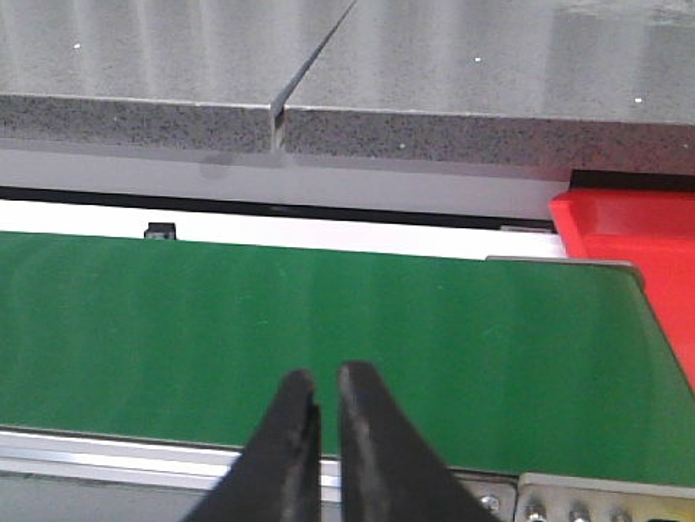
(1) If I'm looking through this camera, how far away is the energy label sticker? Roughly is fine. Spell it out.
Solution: can't see any energy label sticker
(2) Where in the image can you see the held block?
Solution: not in frame
(3) Do you think pixel x=583, y=98 or pixel x=327, y=492 is closer to the camera?
Solution: pixel x=327, y=492
(4) Depth to pixel x=63, y=217, please. Roughly is fine. Spell it out.
Solution: fifty-eight centimetres
